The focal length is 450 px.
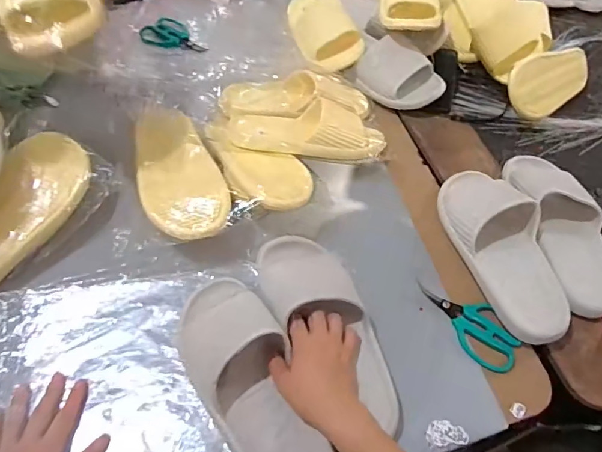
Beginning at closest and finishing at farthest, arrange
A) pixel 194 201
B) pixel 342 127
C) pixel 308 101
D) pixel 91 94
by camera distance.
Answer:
pixel 194 201 < pixel 342 127 < pixel 308 101 < pixel 91 94

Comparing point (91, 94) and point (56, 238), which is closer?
point (56, 238)

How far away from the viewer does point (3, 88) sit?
0.758m

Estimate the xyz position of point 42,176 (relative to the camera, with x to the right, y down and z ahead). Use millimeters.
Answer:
(-329, -63, 623)

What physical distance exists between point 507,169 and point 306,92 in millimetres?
354

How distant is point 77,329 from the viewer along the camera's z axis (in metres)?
0.569

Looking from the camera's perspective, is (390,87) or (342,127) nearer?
(342,127)

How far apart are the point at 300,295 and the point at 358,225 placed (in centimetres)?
16.1

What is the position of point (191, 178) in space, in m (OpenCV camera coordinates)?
(-0.143, -0.062, 0.626)

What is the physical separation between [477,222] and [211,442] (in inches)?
16.46

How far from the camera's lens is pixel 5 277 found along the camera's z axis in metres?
0.597

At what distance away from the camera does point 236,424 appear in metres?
0.481

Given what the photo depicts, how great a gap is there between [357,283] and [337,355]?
125 mm

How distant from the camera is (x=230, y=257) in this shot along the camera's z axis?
62.0 cm

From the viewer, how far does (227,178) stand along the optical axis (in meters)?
0.638

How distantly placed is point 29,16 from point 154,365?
1.358 feet

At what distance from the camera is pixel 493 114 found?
2.607ft

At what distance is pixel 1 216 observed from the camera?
2.015ft

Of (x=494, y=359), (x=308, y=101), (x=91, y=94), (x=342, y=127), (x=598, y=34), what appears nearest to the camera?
(x=494, y=359)

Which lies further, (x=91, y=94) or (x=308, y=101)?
(x=91, y=94)

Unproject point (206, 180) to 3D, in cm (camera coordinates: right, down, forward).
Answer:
(-12.4, -6.1, 62.3)

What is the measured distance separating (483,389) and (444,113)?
49.1cm

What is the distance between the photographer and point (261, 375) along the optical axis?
0.510 m
